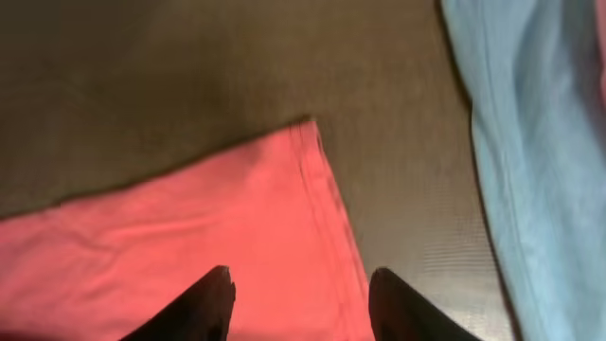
Question: Pushing it away from the image centre, which direction does the pink garment near [104, 256] go: left or right?
1: right
2: left
Answer: 2

Question: Does dragging the pink garment near [104, 256] rightward take it away from the middle of the image?
1: yes
2: no
Answer: 2

